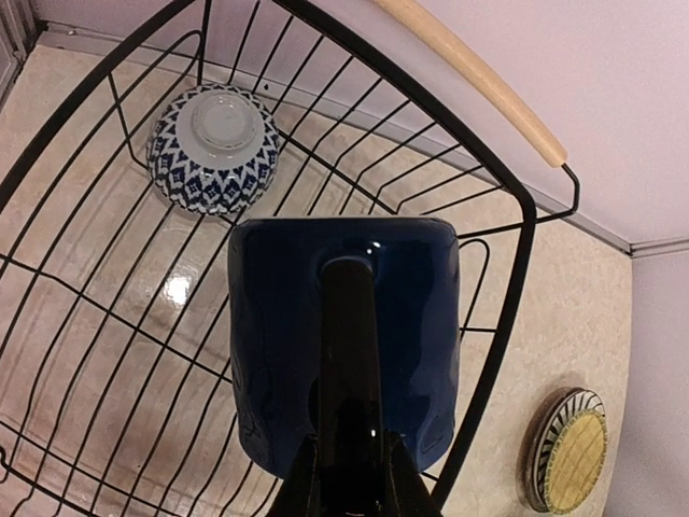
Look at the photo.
| the surface at x=552, y=404 camera depth (cm) | 47.9 |
| the dark blue mug at x=418, y=334 camera depth (cm) | 10.9 |
| the wooden handle at x=474, y=75 camera depth (cm) | 22.0 |
| the small patterned bowl at x=213, y=135 camera depth (cm) | 25.2 |
| the surface at x=154, y=144 camera depth (cm) | 25.6 |
| the surface at x=173, y=363 camera depth (cm) | 29.1 |
| farther object (the surface at x=265, y=52 | the surface at x=387, y=179) | surface at x=387, y=179 |
| direct distance the dark blue mug at x=418, y=334–the wooden handle at x=474, y=75 (cm) | 19.1 |
